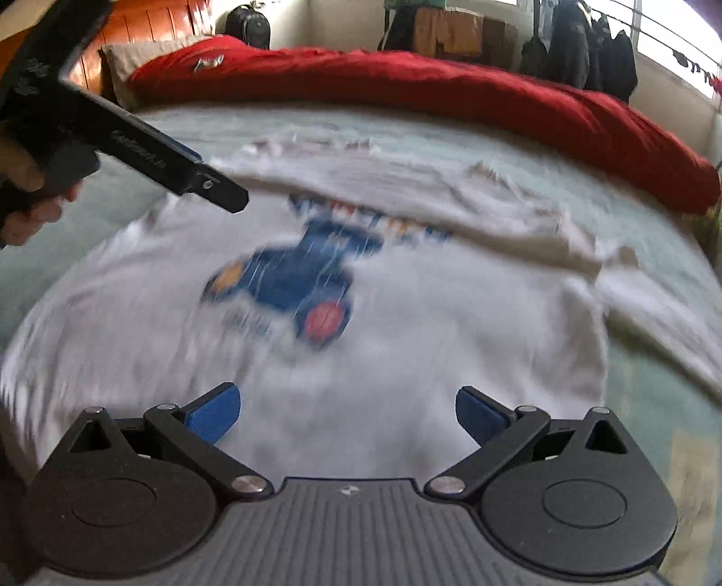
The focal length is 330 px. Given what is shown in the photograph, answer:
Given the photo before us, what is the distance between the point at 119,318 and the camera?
0.648ft

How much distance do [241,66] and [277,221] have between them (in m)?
0.766

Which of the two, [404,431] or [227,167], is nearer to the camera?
[404,431]

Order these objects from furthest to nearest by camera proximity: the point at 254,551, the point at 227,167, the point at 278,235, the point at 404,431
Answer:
the point at 227,167 > the point at 278,235 > the point at 404,431 > the point at 254,551

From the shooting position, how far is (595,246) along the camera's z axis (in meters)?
0.270

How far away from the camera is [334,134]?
466mm

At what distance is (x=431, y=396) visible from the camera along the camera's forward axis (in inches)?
6.66

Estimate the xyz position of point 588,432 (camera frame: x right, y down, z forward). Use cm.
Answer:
(6.3, 3.2, 6.7)

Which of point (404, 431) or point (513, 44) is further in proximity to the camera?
point (513, 44)

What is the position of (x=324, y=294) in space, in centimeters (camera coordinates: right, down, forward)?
(-1.6, -1.0, 21.4)

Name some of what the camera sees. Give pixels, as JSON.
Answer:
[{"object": "dark backpack", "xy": [248, 27]}]

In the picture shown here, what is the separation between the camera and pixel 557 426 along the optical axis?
7.8 centimetres

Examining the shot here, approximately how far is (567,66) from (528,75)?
0.517 meters

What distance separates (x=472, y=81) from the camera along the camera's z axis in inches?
20.47

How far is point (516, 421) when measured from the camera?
83 mm

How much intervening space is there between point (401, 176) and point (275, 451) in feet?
0.956

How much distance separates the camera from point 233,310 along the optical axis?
203 mm

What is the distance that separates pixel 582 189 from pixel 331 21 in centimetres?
243.3
